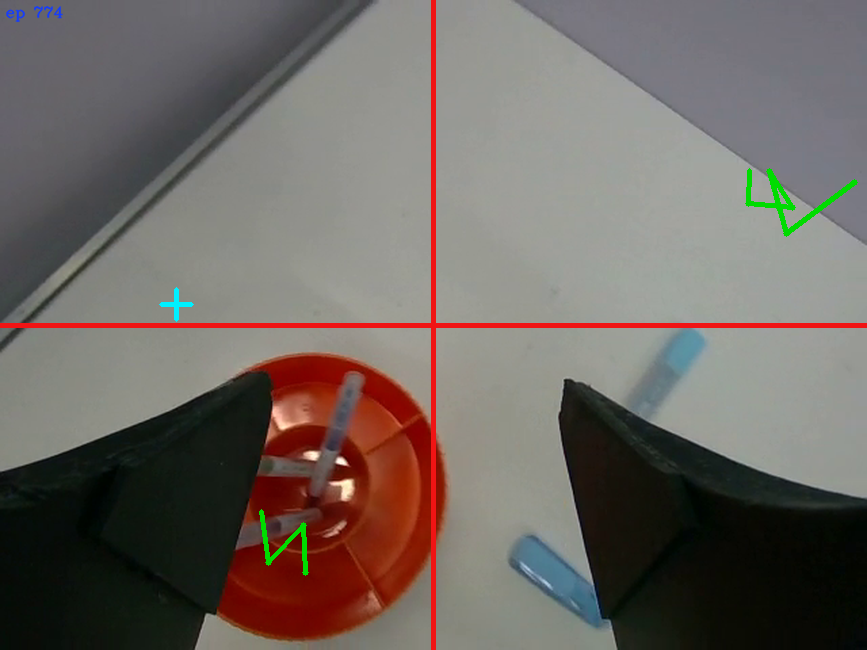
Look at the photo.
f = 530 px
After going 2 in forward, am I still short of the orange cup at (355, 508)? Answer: no
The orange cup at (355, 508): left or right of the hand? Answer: I'm going with left.
